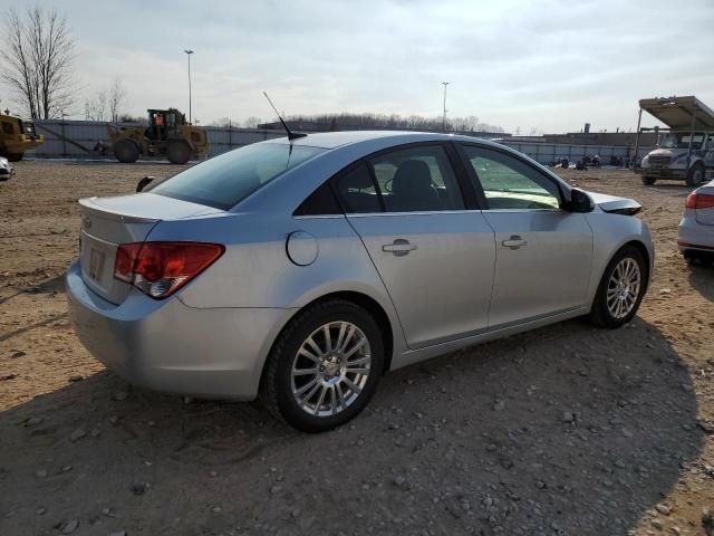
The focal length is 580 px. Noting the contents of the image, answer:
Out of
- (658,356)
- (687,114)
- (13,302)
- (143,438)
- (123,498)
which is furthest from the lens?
(687,114)

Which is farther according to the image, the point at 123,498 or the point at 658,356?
the point at 658,356

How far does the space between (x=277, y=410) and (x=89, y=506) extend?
0.93m

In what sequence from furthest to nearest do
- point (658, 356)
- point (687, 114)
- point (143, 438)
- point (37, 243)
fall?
1. point (687, 114)
2. point (37, 243)
3. point (658, 356)
4. point (143, 438)

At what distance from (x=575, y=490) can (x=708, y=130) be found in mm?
25030

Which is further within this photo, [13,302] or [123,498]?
[13,302]

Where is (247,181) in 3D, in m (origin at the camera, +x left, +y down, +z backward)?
(0.60, -0.47, -3.15)

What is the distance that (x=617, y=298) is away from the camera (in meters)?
4.71

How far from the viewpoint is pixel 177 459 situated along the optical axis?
2.87 m

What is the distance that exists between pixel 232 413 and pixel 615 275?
3.20 meters

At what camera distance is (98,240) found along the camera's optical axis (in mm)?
2984

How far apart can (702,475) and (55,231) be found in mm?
8634

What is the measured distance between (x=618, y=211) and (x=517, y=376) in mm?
1768

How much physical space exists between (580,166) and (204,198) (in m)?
38.8

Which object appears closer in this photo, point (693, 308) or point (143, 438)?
point (143, 438)

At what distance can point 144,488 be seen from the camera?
2.63 metres

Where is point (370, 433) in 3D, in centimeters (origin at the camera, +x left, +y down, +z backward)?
(-8, 90, -315)

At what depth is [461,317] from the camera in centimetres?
360

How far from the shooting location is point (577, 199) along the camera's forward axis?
13.6 feet

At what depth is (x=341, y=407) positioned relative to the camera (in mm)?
3182

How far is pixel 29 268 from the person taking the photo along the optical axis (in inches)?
249

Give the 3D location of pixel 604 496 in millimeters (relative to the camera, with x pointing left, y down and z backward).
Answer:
(-1146, 1058, -2680)

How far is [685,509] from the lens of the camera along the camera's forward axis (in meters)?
2.61
